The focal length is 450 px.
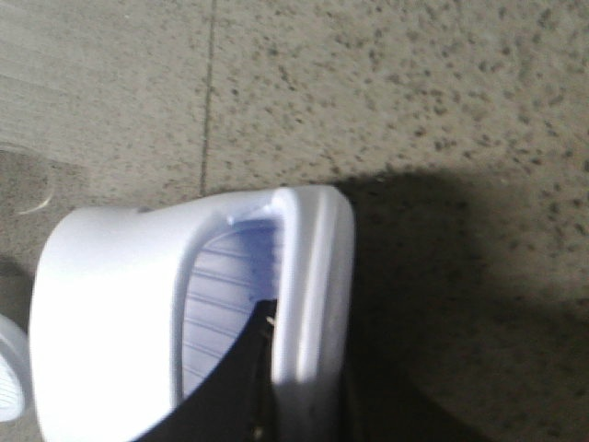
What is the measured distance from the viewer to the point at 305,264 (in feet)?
0.293

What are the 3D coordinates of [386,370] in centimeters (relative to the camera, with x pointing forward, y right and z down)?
(7.9, 1.6, 2.8)

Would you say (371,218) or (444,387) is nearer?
(444,387)

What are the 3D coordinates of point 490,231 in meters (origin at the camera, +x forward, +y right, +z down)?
(0.117, 0.051, 0.006)

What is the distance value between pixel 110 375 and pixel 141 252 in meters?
0.034

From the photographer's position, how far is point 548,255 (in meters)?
0.108

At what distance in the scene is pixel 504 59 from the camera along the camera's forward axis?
0.396 ft

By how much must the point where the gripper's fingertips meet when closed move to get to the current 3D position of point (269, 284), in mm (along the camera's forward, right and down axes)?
(19, -10, -10)

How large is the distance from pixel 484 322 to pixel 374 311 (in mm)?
33

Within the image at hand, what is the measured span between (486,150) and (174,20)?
0.189 m

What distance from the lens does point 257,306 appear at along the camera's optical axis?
10.9 cm

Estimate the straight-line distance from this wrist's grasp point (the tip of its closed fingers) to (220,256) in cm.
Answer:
4.2

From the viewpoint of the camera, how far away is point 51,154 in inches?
13.79

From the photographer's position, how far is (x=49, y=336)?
0.136m

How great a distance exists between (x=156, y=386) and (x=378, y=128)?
99 mm

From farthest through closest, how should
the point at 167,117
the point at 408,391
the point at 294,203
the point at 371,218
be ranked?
the point at 167,117 > the point at 371,218 > the point at 294,203 > the point at 408,391

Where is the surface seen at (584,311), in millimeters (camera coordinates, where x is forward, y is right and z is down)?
(102, 65, 23)

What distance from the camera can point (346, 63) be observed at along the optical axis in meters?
0.158

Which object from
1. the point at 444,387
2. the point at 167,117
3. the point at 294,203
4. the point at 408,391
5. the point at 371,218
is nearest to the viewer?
the point at 408,391

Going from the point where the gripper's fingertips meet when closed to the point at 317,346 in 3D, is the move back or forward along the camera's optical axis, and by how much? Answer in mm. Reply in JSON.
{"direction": "back", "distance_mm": 34}

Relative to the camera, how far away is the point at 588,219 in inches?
4.07

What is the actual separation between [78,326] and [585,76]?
0.147 m

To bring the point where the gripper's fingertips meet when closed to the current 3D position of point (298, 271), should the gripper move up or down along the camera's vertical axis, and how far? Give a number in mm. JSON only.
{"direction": "up", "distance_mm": 20}

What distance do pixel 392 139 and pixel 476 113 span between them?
26 mm

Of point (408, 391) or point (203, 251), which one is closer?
point (408, 391)

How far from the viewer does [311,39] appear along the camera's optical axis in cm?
17.1

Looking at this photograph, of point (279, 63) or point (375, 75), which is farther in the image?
point (279, 63)
